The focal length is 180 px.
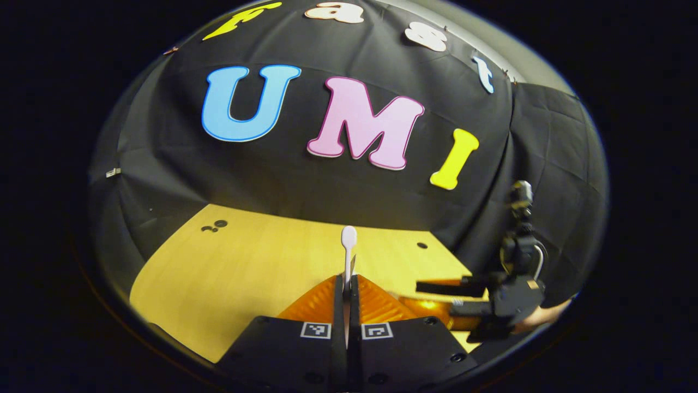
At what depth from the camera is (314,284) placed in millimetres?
408

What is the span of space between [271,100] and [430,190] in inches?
27.92

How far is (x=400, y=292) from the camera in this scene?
16.80 inches

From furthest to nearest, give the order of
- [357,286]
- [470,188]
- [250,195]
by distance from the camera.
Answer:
[470,188], [250,195], [357,286]

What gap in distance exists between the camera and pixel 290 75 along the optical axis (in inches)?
15.30

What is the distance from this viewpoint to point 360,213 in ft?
2.27

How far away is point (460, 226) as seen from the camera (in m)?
0.82

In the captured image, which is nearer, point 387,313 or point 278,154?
point 387,313

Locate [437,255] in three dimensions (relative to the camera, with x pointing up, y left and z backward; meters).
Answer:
(-0.262, -0.380, -0.647)

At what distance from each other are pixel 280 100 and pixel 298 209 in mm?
448

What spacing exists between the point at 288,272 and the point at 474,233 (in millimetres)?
968

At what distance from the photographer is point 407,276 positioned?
0.50 metres

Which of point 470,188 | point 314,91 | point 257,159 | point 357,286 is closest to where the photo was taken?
point 357,286

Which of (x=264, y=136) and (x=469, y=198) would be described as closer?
(x=264, y=136)

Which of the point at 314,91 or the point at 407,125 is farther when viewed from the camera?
the point at 407,125

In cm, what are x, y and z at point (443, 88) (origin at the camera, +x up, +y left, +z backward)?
(50.1, -37.0, -46.7)

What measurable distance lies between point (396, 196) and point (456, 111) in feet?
1.61

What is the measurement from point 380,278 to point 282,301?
0.29 metres

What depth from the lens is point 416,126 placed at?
1.775 feet

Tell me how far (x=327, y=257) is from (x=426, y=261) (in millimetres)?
380

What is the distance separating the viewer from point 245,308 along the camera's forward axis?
26.6 centimetres

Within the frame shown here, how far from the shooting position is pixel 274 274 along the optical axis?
1.309ft

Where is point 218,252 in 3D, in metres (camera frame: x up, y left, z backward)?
(-0.174, 0.384, -0.392)
